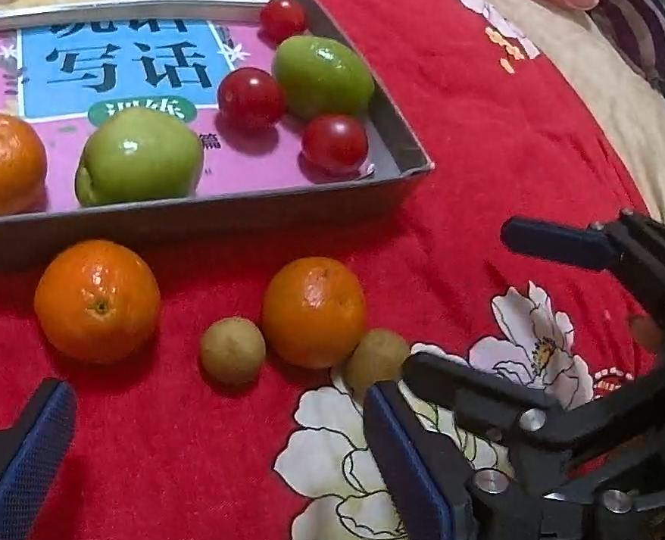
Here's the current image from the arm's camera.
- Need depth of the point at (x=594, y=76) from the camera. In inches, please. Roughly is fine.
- 22in
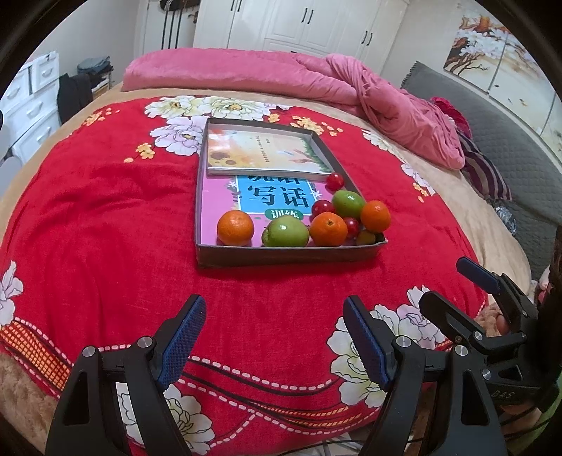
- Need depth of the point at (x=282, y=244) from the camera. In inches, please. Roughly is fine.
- 8in
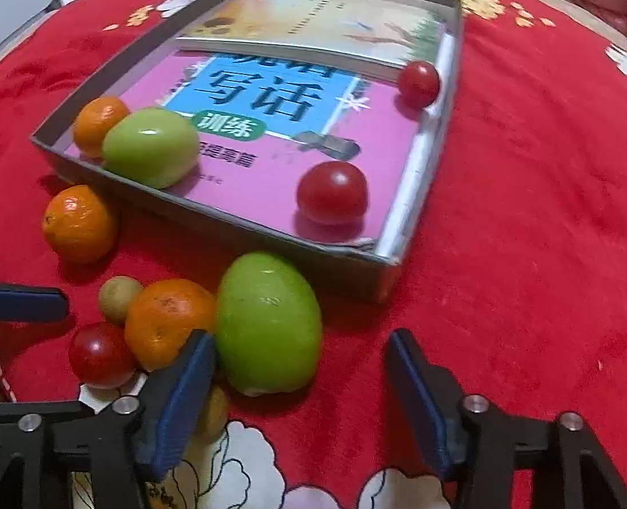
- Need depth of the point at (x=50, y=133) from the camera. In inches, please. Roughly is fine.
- 7in
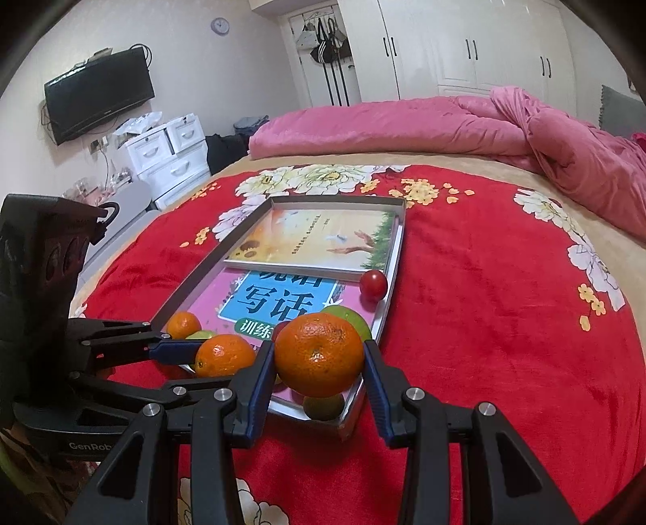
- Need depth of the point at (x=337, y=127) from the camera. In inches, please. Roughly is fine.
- 25in
